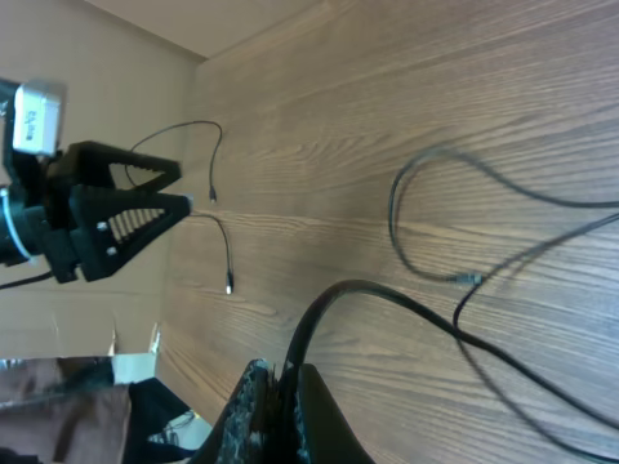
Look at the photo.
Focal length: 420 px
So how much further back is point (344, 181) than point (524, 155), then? 18.8 cm.
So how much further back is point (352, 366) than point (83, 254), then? 29.9 cm.
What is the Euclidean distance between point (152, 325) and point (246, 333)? 40.5 cm.
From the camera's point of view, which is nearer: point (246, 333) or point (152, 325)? Point (246, 333).
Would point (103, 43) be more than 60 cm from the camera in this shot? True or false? True.
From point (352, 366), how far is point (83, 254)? 40.4 cm.
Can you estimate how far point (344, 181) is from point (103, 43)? 70.0 cm.
